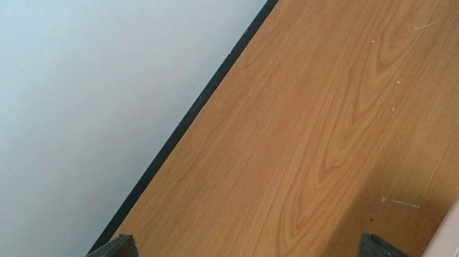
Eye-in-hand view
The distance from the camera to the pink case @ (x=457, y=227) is 7 inches.
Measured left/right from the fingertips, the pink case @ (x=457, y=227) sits 5 inches to the right.
